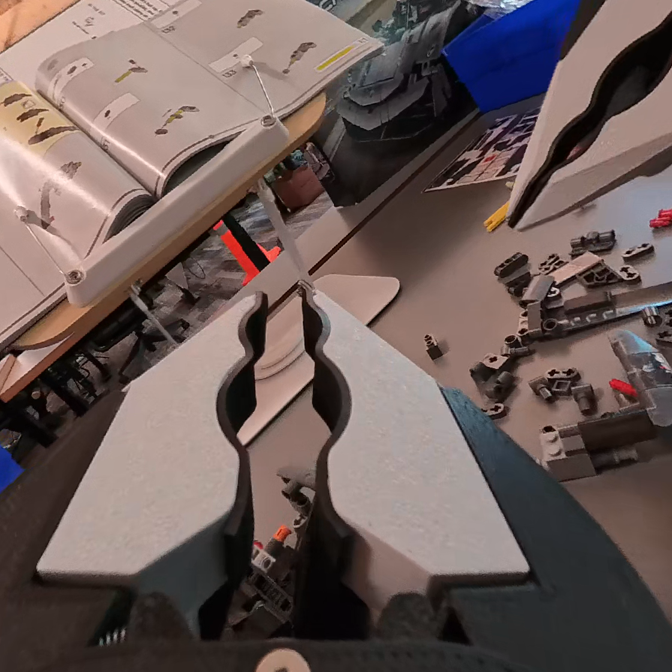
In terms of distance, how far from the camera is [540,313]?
0.29 m

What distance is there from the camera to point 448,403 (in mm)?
94

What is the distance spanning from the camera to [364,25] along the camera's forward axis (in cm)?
65.8

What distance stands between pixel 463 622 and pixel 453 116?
0.79m

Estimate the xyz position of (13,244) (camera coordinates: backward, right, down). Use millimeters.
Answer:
(-355, -252, -72)

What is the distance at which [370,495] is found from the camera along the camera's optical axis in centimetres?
7.4

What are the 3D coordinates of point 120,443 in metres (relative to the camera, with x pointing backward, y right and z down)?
(-0.079, -0.037, 0.019)

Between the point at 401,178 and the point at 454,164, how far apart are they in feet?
0.34

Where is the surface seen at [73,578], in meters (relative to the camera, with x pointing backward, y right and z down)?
(-0.059, -0.034, 0.032)

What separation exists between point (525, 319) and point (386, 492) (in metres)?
0.25

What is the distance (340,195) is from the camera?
744 millimetres

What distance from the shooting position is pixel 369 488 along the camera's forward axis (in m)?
0.07

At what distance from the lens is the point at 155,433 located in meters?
0.08

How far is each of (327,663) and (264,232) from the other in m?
4.79

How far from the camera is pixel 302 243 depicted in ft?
2.43

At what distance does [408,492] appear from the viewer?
0.07 meters
